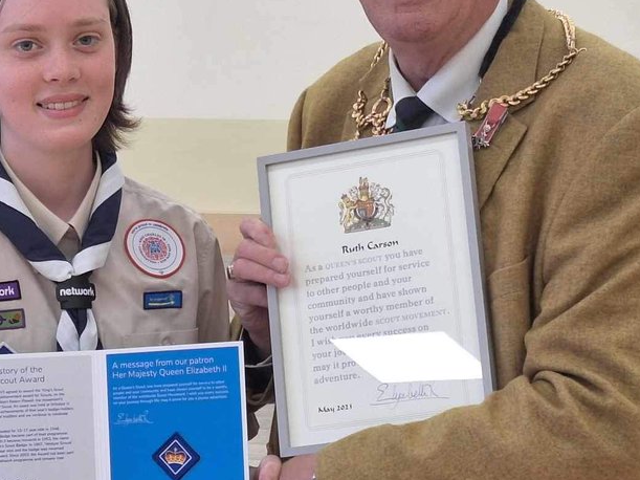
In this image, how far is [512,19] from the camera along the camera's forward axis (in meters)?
1.75

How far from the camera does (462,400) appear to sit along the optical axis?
1.61 meters

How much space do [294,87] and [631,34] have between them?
76.2 inches

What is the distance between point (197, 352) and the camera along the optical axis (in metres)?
1.67

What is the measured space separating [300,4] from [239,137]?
2.82ft

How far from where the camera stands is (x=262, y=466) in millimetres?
1717

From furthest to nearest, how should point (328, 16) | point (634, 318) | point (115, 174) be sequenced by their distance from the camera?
point (328, 16)
point (115, 174)
point (634, 318)

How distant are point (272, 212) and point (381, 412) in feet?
0.99

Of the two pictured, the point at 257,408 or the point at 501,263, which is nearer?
the point at 501,263

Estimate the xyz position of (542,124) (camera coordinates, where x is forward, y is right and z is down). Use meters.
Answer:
(1.61, 0.28, -0.15)

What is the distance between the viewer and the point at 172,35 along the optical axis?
7630mm

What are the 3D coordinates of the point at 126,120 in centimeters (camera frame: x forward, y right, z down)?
(196, -30, -18)

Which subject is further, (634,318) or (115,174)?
(115,174)

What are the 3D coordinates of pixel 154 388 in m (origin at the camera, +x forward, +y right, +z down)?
(1.67, -0.22, 0.19)

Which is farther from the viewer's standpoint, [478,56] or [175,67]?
[175,67]

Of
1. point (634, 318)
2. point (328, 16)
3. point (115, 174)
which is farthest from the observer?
point (328, 16)

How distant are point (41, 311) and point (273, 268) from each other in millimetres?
337

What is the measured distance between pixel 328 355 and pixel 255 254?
164 millimetres

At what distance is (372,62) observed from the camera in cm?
199

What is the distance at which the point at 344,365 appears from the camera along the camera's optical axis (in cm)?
165

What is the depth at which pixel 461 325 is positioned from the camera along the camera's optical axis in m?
1.61

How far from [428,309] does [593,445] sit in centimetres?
27

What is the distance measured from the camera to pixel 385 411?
5.36 ft
